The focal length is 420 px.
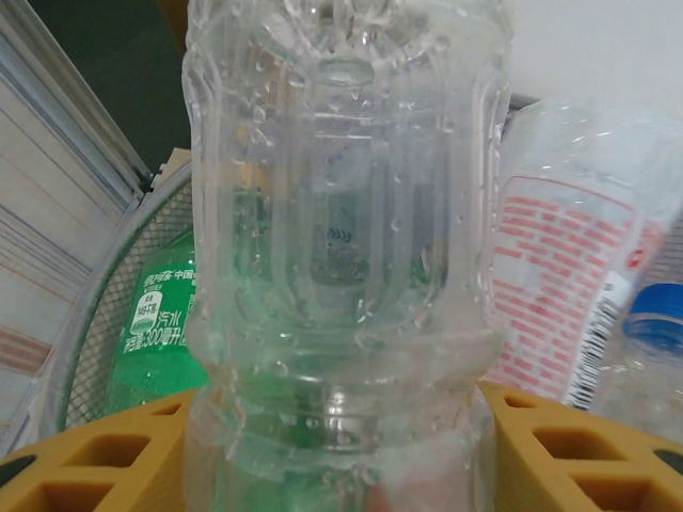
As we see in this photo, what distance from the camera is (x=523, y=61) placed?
37.5cm

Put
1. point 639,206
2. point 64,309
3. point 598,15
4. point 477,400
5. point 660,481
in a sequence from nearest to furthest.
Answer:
point 660,481
point 477,400
point 639,206
point 598,15
point 64,309

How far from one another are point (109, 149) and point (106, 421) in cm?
51.1

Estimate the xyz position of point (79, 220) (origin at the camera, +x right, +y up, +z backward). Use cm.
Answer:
(-30.9, 4.0, -49.4)

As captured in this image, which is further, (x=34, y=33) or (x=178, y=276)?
(x=34, y=33)

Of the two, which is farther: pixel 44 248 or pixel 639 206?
pixel 44 248

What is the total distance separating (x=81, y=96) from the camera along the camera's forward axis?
442 mm

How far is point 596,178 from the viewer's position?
0.397 ft

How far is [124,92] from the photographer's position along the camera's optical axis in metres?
1.70

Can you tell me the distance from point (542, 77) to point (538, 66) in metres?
0.01

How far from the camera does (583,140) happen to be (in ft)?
0.42

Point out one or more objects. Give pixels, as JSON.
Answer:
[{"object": "clear bottle", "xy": [342, 245]}]

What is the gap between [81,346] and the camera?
14.8cm

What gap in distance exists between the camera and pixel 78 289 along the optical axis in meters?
0.51

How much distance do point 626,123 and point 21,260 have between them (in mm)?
523

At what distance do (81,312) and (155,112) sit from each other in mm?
1701

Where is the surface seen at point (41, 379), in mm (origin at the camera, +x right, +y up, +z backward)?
(-338, -144, -470)

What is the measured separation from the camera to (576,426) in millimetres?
70
